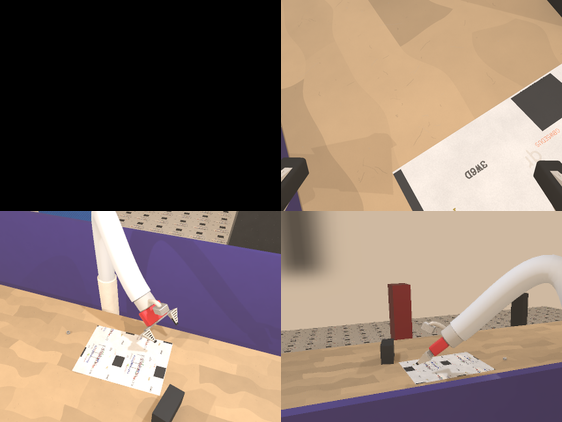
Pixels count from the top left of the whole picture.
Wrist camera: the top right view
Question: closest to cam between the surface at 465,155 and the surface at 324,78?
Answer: The surface at 465,155.

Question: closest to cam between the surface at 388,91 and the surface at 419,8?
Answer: The surface at 388,91.

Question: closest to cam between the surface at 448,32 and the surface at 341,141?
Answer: The surface at 341,141.

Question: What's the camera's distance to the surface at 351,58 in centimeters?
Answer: About 21.8 cm.

